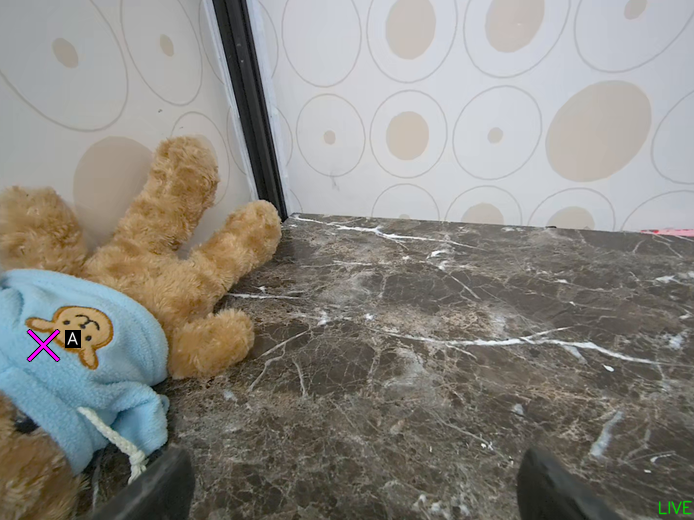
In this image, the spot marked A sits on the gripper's left.
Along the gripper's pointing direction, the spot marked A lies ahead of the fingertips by 78 millimeters.
